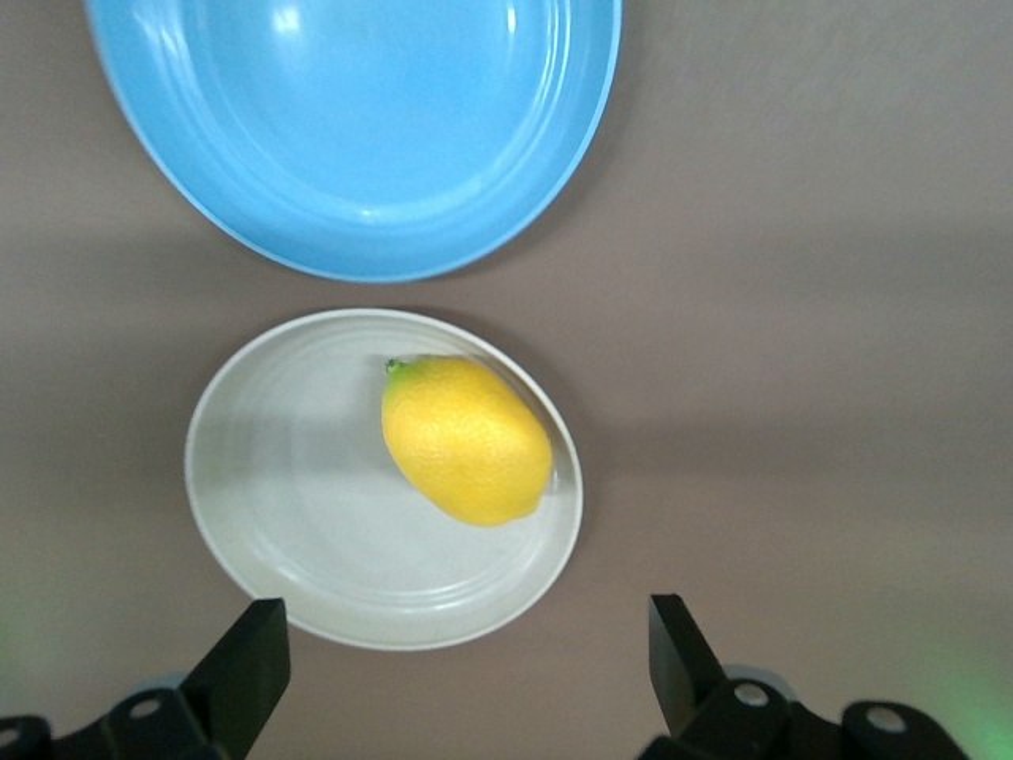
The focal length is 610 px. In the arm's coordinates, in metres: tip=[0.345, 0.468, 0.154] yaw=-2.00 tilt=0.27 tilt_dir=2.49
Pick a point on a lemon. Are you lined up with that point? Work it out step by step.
Lemon: at (467, 440)
Where the gripper would land: (496, 432)
Offset right in the image ~ -0.012 m
Offset up in the image ~ -0.003 m
Image right, in the arm's axes = (cos(yaw), sin(yaw)) = (cos(-2.00), sin(-2.00)) = (-0.416, -0.909)
Image up, in the arm's axes = (-sin(yaw), cos(yaw)) = (0.909, -0.416)
Move = offset right * image right + offset up * image up = -0.012 * (-0.416, -0.909) + (-0.003) * (0.909, -0.416) = (0.002, 0.012) m
New position = tip + move = (0.345, 0.468) + (0.002, 0.012) = (0.347, 0.480) m
Distance to move = sqrt(0.002**2 + 0.012**2) = 0.012 m
Lined up (within 0.02 m)? 0.012 < 0.02, so yes
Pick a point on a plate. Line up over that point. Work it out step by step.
Plate: at (301, 509)
Where the gripper would land: (496, 432)
Offset right in the image ~ -0.111 m
Offset up in the image ~ -0.070 m
Image right, in the arm's axes = (cos(yaw), sin(yaw)) = (cos(-2.00), sin(-2.00)) = (-0.416, -0.909)
Image up, in the arm's axes = (-sin(yaw), cos(yaw)) = (0.909, -0.416)
Move = offset right * image right + offset up * image up = -0.111 * (-0.416, -0.909) + (-0.070) * (0.909, -0.416) = (-0.017, 0.130) m
New position = tip + move = (0.345, 0.468) + (-0.017, 0.130) = (0.328, 0.598) m
Distance to move = sqrt((-0.017)**2 + 0.130**2) = 0.131 m
Lined up to begin with (within 0.02 m)? 0.131 >= 0.02, so no
